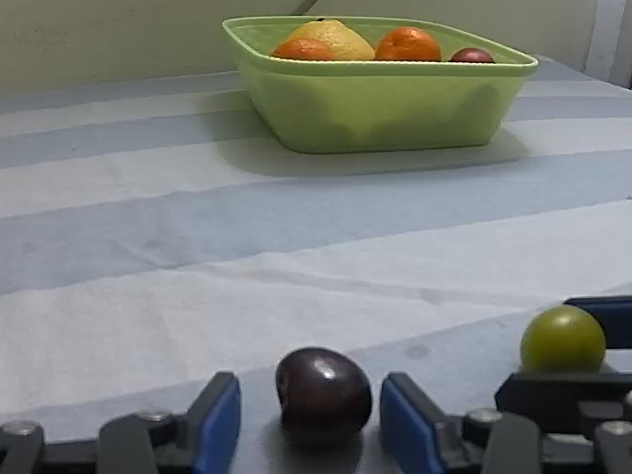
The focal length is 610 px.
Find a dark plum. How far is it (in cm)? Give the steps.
Location: (322, 395)
Edge pixels: (317, 347), (333, 450)
Apparent span = √((333 - 317)² + (450 - 347)²) = 104 px
Physical span ≈ 2.7 cm
Depth = focal length · physical span / apparent span = 610 · 2.7 / 104 = 15.8 cm
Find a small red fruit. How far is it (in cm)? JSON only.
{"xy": [471, 55], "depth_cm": 32.7}
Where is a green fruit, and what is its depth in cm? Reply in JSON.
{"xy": [563, 339], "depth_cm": 17.1}
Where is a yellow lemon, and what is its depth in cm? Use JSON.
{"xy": [333, 38], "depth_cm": 33.0}
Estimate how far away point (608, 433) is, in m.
0.10
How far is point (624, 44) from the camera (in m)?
0.64
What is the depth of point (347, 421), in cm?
14.8
